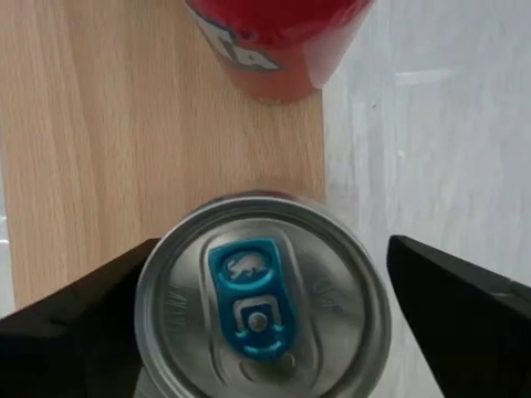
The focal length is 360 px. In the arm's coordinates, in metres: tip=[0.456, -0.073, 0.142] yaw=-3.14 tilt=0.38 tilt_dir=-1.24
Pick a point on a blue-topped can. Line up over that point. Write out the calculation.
Blue-topped can: pixel (263, 320)
Spot straight below the gripper: (277, 259)
Gap right in the picture ≈ -0.001 m
Gap up in the picture ≈ -0.006 m
Picture right, in the arm's axes = (cos(yaw), sin(yaw)) = (cos(-3.14), sin(-3.14)) = (-1.000, -0.002)
Picture up, in the arm's axes = (-sin(yaw), cos(yaw)) = (0.002, -1.000)
Move = gap right × picture right + gap up × picture up = -0.001 × (-1.000, -0.002) + (-0.006) × (0.002, -1.000) = (0.001, 0.006) m
New position = tip + move = (0.456, -0.073) + (0.001, 0.006) = (0.457, -0.067) m
Length of the move = √(0.001² + 0.006²) = 0.006 m
Lined up before the move (within 0.02 m)? 0.006 < 0.02, so yes
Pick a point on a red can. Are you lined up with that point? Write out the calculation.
Red can: pixel (279, 39)
Spot straight below the gripper: (277, 259)
Gap right in the picture ≈ 0.001 m
Gap up in the picture ≈ 0.060 m
Picture right, in the arm's axes = (cos(yaw), sin(yaw)) = (cos(-3.14), sin(-3.14)) = (-1.000, -0.002)
Picture up, in the arm's axes = (-sin(yaw), cos(yaw)) = (0.002, -1.000)
Move = gap right × picture right + gap up × picture up = 0.001 × (-1.000, -0.002) + 0.060 × (0.002, -1.000) = (-0.001, -0.060) m
New position = tip + move = (0.456, -0.073) + (-0.001, -0.060) = (0.455, -0.133) m
Length of the move = √((-0.001)² + (-0.060)²) = 0.060 m
Lined up (within 0.02 m)? 0.060 ≥ 0.02, so no
